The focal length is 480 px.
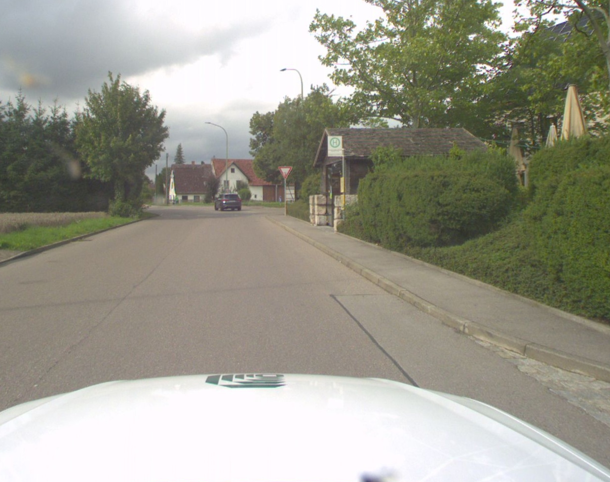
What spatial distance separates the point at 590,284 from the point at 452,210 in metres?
3.44

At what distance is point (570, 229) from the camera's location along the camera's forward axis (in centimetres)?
542

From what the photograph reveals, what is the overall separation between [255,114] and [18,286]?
4100 centimetres

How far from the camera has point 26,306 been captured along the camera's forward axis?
6.37 metres

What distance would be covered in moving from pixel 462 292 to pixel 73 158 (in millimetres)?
32692

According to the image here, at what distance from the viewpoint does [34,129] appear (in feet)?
104

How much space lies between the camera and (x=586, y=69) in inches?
505

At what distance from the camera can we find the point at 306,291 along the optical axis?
297 inches

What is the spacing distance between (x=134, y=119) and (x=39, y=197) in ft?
32.0

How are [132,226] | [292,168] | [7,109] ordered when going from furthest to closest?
[7,109] > [292,168] > [132,226]

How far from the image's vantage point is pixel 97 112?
28692mm

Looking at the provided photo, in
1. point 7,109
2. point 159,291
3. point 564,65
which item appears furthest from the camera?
point 7,109

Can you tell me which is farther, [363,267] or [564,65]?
[564,65]

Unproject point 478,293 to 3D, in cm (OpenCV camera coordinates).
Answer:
(226, 66, 695)

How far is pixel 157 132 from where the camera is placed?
31924 millimetres

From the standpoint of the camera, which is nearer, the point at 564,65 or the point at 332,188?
the point at 564,65

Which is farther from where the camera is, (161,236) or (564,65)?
(161,236)

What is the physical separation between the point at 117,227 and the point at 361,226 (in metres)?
14.3

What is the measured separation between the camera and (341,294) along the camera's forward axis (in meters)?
7.46

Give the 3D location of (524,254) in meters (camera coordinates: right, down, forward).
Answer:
(2.92, 0.14, 7.10)

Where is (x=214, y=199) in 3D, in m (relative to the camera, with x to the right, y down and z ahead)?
(-13.49, -6.03, 68.18)

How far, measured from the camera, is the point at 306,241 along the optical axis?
15030 mm

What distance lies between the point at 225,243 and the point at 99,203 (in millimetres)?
22622
